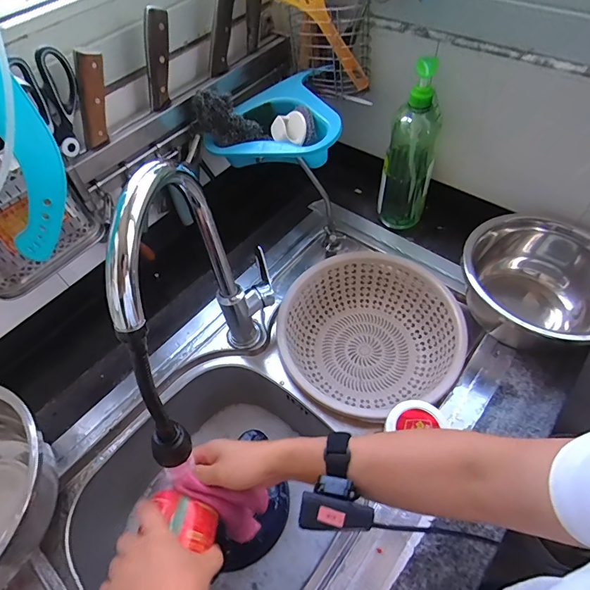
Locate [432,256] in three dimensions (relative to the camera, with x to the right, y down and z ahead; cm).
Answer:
(26.7, -7.4, 76.3)

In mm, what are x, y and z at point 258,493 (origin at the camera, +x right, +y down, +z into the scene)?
(-45, 244, 483)

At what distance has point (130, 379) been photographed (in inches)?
24.89

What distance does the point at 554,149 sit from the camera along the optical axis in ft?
2.409

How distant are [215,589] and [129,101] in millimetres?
777

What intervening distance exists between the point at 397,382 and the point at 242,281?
13.58 inches

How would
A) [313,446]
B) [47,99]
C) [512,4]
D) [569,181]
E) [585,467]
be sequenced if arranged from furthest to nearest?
[569,181] > [512,4] > [47,99] > [313,446] > [585,467]

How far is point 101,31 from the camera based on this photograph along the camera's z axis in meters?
0.567

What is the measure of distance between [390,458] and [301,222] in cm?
58.9

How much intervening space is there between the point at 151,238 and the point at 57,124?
26.8cm

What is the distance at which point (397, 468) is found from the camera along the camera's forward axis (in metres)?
0.381

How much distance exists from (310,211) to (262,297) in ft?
1.052

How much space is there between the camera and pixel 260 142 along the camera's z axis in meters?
0.661

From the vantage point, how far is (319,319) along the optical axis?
30.92 inches

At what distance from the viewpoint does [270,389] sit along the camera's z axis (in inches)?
26.24

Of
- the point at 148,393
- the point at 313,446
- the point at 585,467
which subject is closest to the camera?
the point at 585,467

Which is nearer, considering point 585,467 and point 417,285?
point 585,467

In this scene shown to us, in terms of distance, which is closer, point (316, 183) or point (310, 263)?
point (316, 183)

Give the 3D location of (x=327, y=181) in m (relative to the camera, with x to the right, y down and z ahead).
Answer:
(0.074, -0.260, 0.907)

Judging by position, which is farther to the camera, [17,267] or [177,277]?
[177,277]

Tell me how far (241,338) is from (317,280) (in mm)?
191

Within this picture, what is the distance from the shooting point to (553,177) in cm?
78.6

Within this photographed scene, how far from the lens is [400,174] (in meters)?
0.734
